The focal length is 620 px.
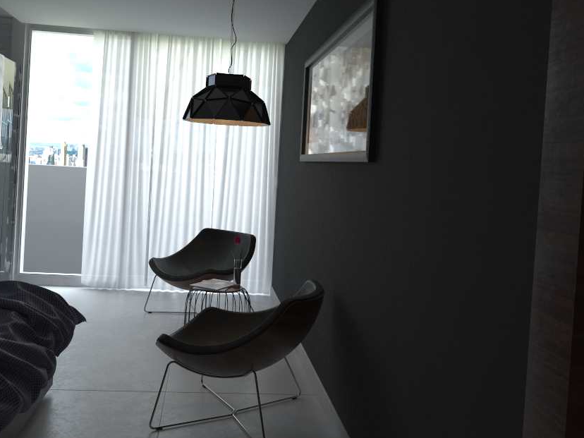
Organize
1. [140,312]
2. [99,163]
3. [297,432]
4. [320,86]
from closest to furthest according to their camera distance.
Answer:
[297,432] < [320,86] < [140,312] < [99,163]

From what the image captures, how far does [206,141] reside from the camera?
19.8 feet

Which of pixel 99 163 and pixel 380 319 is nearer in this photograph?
pixel 380 319

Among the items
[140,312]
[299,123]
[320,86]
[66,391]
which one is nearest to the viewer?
[66,391]

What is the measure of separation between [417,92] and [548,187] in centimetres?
128

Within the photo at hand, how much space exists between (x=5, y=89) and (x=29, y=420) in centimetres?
340

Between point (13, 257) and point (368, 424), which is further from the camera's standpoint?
point (13, 257)

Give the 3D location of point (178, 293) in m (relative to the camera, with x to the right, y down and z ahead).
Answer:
(-1.11, 0.72, 6.08)

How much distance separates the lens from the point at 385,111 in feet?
8.23

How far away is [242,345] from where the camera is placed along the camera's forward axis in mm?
2846

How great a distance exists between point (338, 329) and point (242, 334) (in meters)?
0.60

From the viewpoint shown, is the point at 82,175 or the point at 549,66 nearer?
the point at 549,66

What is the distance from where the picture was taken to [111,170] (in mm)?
5911

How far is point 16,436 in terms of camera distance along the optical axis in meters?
2.86

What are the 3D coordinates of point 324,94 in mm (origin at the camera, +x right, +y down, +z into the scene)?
(202, -769, 3805)

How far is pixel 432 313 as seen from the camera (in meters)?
1.92

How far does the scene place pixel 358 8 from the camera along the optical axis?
3.05 metres

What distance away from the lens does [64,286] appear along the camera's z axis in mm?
6022

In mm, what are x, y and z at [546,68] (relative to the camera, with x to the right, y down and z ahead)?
(540, -321, 1321)

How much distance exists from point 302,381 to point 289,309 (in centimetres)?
114

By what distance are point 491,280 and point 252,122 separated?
3.12 metres

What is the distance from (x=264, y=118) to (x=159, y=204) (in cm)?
227

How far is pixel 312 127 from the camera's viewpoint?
4225 mm
